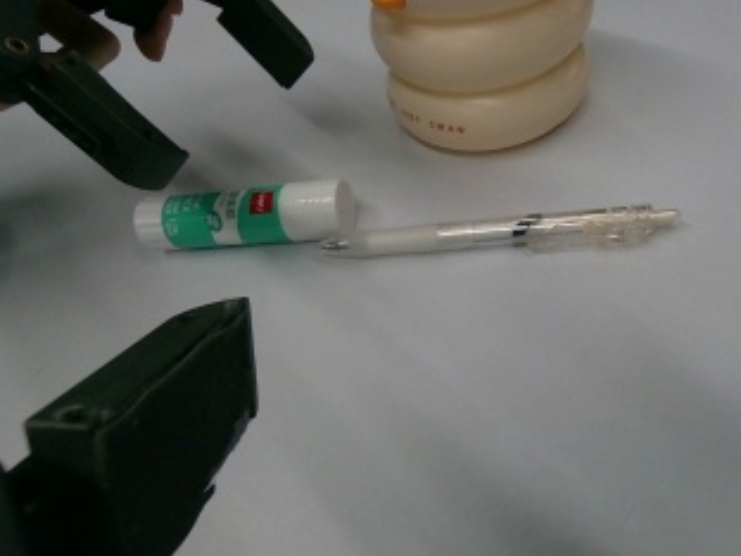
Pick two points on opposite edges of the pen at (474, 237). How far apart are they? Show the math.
Real size ≈ 14.4 cm
Edge pixels: (321, 250), (674, 221)
Size in pixels = √((674 - 321)² + (250 - 221)²) = 354 px
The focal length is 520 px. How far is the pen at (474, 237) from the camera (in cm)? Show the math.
Distance from the camera = focal length · real size / size in pixels = 520 · 14.4 / 354 = 21.2 cm
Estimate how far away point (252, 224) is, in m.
0.22
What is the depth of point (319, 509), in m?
0.16
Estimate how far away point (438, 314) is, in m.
0.20
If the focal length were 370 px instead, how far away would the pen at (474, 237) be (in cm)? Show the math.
Distance from the camera = focal length · real size / size in pixels = 370 · 14.4 / 354 = 15.1 cm
